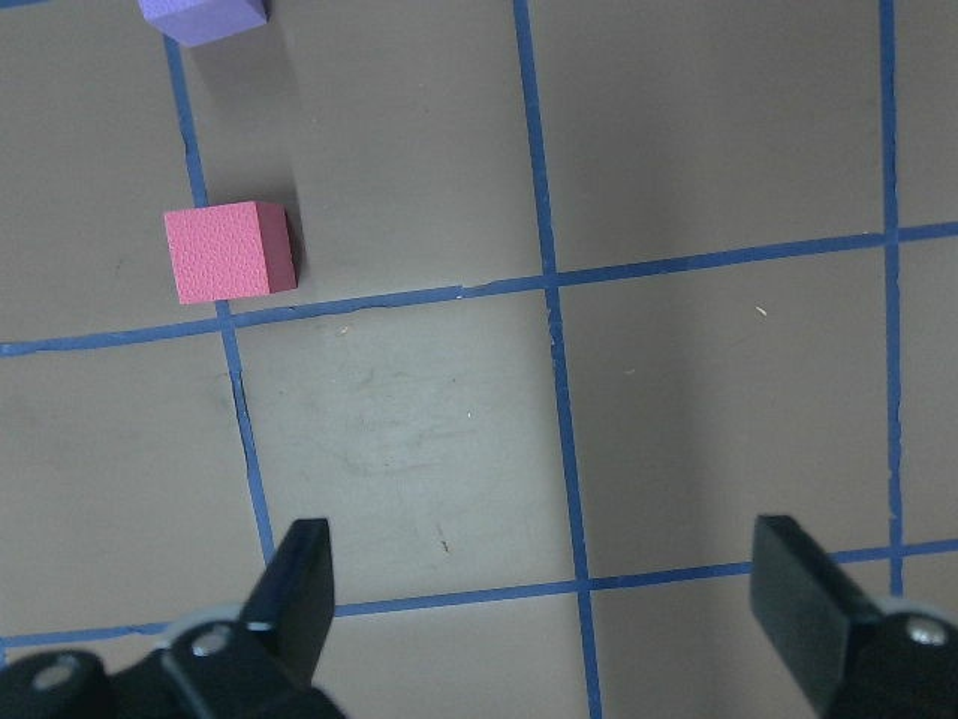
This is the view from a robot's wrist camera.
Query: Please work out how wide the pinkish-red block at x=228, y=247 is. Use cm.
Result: It measures about 7.8 cm.
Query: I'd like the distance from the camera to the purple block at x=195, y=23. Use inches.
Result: 17.3 in from the camera.
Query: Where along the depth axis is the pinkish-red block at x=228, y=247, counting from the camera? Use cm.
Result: Depth: 44.2 cm.
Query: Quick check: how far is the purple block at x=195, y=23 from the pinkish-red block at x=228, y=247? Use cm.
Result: It's about 14.3 cm.
